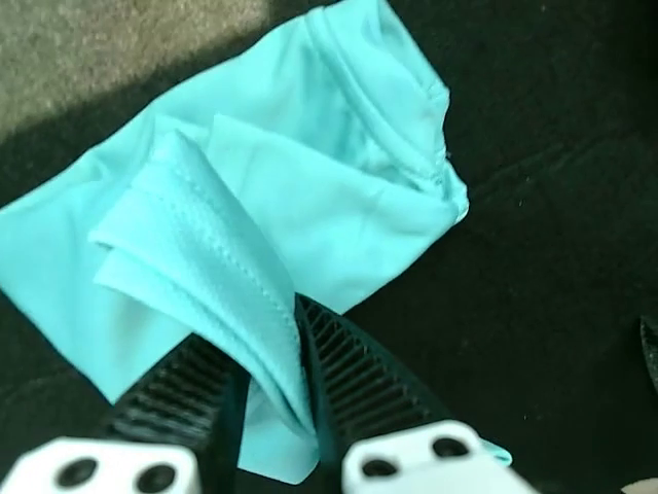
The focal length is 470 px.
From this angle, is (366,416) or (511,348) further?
(511,348)

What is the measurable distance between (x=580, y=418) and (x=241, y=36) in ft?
0.70

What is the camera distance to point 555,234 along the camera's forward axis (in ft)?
0.62

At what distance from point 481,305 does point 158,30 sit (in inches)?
6.50

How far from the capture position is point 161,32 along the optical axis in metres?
0.17

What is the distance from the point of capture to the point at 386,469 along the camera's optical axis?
0.248ft

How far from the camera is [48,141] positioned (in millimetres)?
181

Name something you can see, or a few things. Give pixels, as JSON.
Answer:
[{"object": "turquoise shirt", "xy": [339, 175]}]

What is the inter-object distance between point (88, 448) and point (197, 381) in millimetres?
25

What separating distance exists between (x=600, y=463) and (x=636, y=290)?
8.2cm

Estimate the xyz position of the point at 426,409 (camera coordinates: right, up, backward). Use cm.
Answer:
(2.1, -3.2, -8.9)

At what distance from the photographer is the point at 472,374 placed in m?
0.20

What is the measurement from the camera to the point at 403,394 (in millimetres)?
93

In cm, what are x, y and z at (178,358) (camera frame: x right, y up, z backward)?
(-3.0, -2.6, -10.1)

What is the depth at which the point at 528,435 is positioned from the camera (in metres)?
0.21

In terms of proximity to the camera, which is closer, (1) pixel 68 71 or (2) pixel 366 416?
(2) pixel 366 416

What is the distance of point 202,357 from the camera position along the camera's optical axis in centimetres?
10.3
